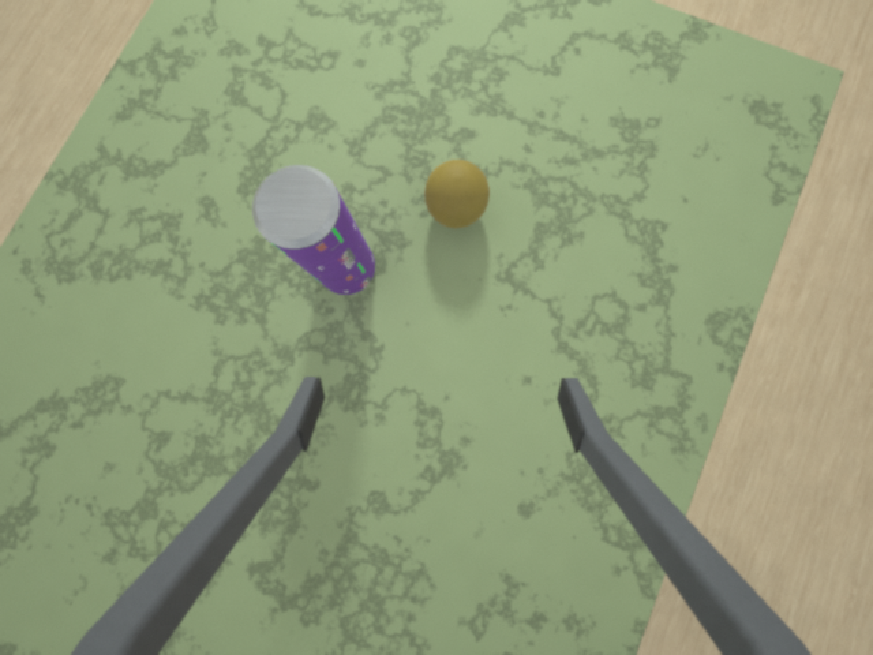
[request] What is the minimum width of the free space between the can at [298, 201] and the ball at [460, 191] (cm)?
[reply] around 6.1 cm
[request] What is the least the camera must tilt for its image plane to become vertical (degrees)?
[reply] around 82°
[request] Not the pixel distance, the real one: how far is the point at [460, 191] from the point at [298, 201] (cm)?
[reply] around 13.5 cm
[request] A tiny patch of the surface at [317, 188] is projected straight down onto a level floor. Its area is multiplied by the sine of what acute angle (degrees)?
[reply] around 90°
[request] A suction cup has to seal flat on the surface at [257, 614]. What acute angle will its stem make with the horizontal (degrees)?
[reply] around 90°
